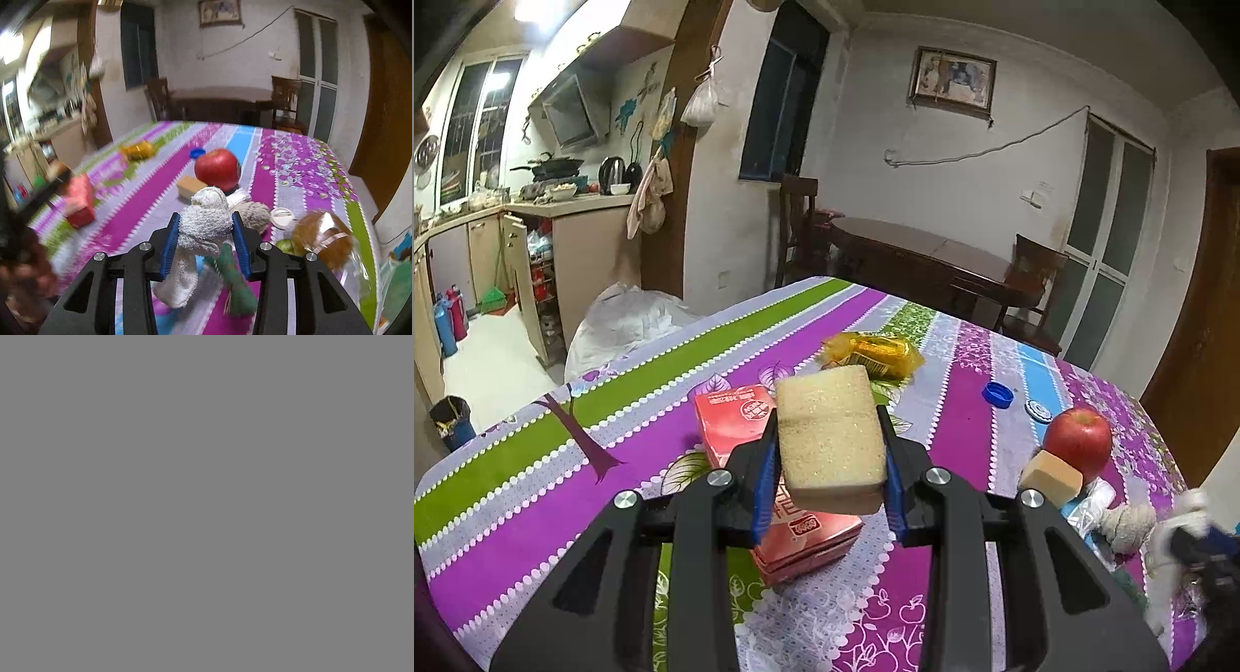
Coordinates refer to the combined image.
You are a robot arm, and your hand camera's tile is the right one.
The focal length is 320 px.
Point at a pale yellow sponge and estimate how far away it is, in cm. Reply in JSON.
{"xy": [830, 435], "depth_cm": 10.2}
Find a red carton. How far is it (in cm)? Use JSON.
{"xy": [735, 418], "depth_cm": 20.4}
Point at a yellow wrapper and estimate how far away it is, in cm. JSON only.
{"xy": [873, 354], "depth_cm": 34.7}
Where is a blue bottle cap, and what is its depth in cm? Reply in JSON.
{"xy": [998, 394], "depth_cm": 36.8}
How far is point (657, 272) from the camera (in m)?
1.47
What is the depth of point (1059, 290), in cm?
194.6
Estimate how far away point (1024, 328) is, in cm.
193.5
